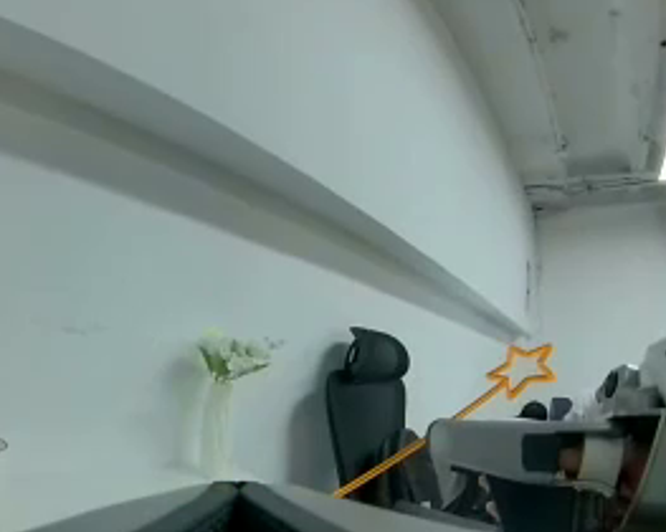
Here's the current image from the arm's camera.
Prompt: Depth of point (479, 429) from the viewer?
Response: 0.7 ft

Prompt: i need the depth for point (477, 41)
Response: 8.3 ft

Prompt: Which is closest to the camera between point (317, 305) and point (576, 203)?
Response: point (317, 305)

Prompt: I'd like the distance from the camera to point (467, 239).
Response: 7.0 ft

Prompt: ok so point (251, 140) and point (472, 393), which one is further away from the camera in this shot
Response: point (472, 393)

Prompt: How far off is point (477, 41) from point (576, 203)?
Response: 10.3 ft

